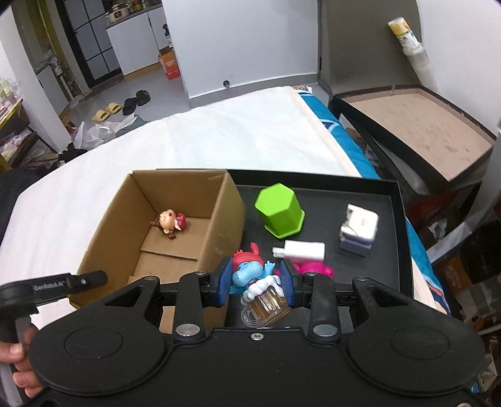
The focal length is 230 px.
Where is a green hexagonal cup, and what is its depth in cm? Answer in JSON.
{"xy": [277, 205], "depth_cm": 27.7}
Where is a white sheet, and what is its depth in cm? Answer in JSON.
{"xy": [268, 129], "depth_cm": 44.9}
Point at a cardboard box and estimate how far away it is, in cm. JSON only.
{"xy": [167, 61], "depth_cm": 165.0}
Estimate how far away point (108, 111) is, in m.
1.563
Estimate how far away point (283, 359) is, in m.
0.047
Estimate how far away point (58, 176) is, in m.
0.491
